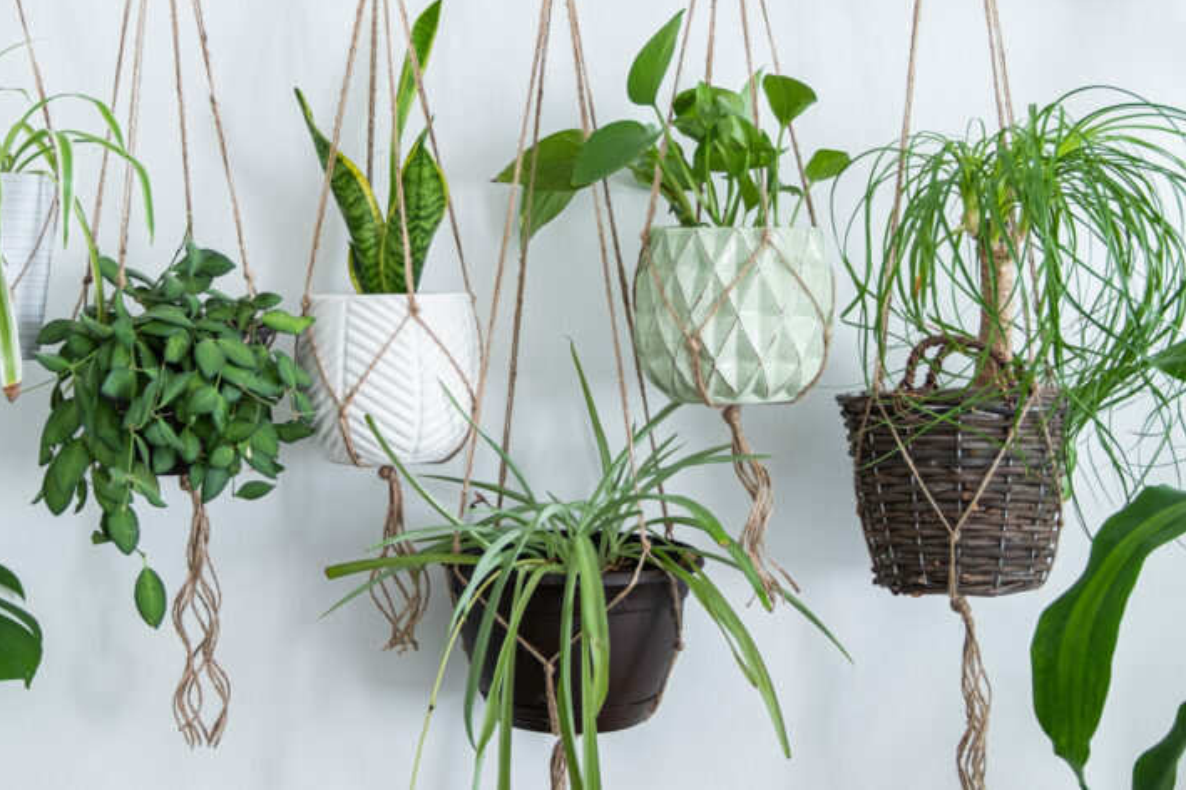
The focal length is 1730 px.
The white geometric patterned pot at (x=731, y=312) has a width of 137 mm.
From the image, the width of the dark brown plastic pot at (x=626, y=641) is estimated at 144 mm.
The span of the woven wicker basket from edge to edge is 159 mm.
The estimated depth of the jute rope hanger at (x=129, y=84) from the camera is 1368 mm.
